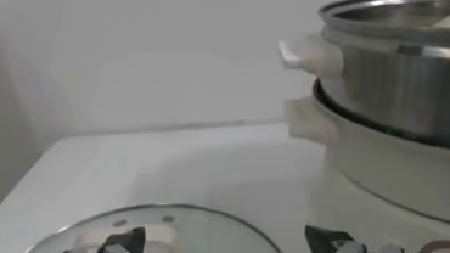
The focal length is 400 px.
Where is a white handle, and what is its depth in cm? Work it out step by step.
Position in the image: (308, 52)
Edge pixels: (280, 59), (342, 53)
Size in the image = √((342 − 280)² + (59 − 53)²) = 62 px
True size ≈ 4.7 cm
Depth = focal length × true size ÷ size in the image = 400 × 4.7 ÷ 62 = 30.3 cm
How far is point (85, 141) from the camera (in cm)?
69.0
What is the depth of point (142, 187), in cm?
53.2
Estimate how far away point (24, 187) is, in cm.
55.9
